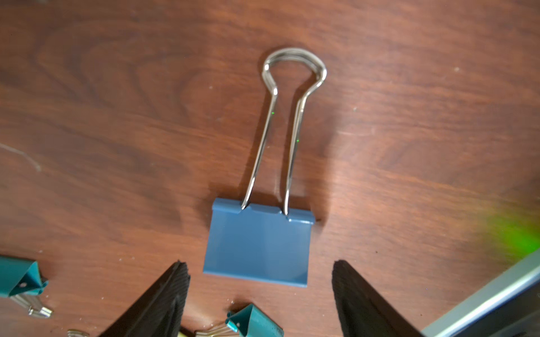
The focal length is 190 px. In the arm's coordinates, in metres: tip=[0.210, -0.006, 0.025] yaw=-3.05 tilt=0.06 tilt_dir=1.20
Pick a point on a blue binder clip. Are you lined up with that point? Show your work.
Blue binder clip: pixel (259, 236)
Where the gripper would land: (263, 273)
Offset right in the image ≈ -0.002 m
Offset up in the image ≈ 0.018 m
Image right, in the arm's axes = (cos(yaw), sin(yaw)) = (cos(-3.05), sin(-3.05)) = (-0.996, -0.091)
Image up, in the arm's axes = (-sin(yaw), cos(yaw)) = (0.091, -0.996)
Move = offset right · image right + offset up · image up = -0.002 · (-0.996, -0.091) + 0.018 · (0.091, -0.996) = (0.004, -0.018) m
New position = tip + move = (0.210, -0.006) + (0.004, -0.018) = (0.214, -0.024) m
Distance to move = √(0.004² + (-0.018)²) = 0.018 m
Lined up (within 0.02 m)? 0.018 < 0.02, so yes
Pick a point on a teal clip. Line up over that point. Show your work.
Teal clip: pixel (248, 322)
Where the gripper would land: (263, 273)
Offset right in the image ≈ -0.011 m
Offset up in the image ≈ -0.078 m
Image right, in the arm's axes = (cos(yaw), sin(yaw)) = (cos(-3.05), sin(-3.05)) = (-0.996, -0.091)
Image up, in the arm's axes = (-sin(yaw), cos(yaw)) = (0.091, -0.996)
Move = offset right · image right + offset up · image up = -0.011 · (-0.996, -0.091) + (-0.078) · (0.091, -0.996) = (0.004, 0.079) m
New position = tip + move = (0.210, -0.006) + (0.004, 0.079) = (0.214, 0.073) m
Distance to move = √(0.004² + 0.079²) = 0.079 m
Lined up to begin with (within 0.02 m)? 0.079 ≥ 0.02, so no
